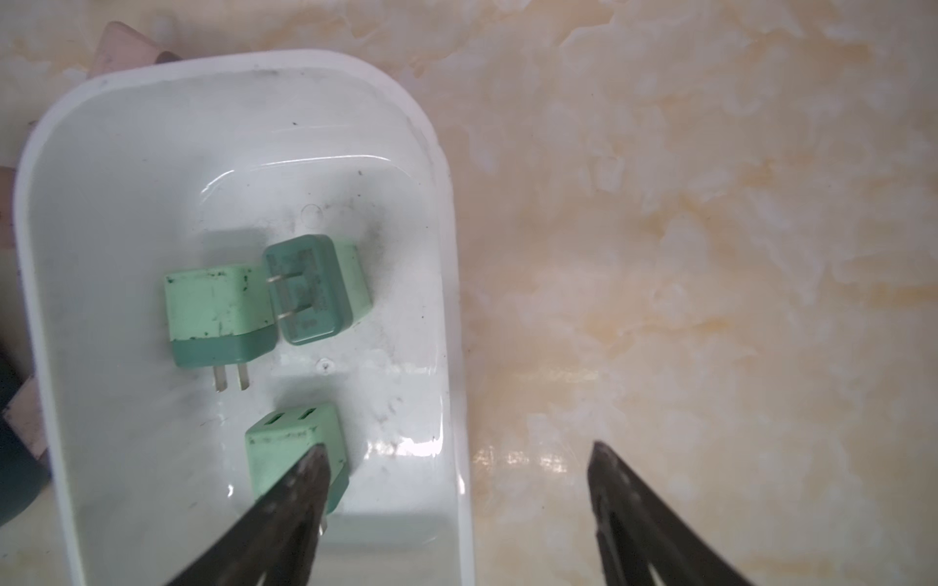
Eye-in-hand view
Input: Which side of the green plug at (223,330) do I nudge, right or left, so it ends up farther from the middle of the image?
Output: Right.
Input: To close up the packing gap between the gripper and the green plug at (223,330), which direction should the green plug at (223,330) be pushed, as seen from the camera, left or right?
Output: Right.
